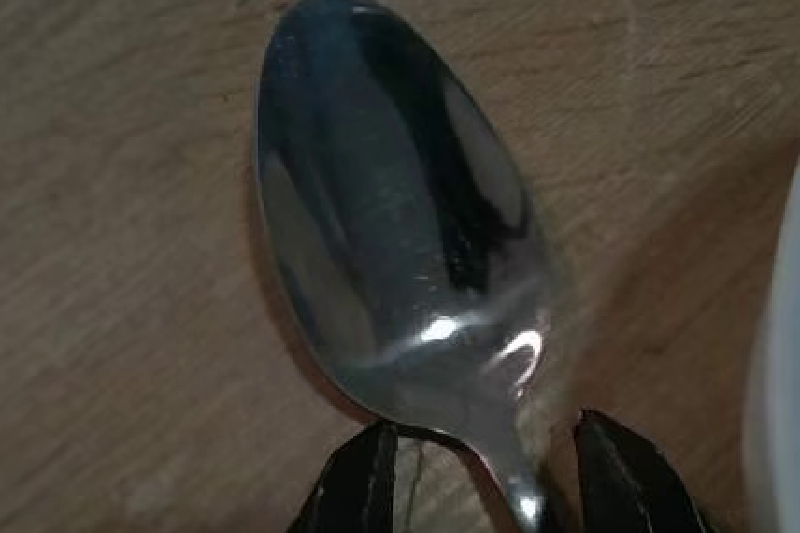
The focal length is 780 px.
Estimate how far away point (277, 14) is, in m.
0.121
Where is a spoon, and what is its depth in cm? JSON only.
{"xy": [410, 253], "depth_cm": 10.1}
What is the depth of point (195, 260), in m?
0.107
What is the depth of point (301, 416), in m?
0.105
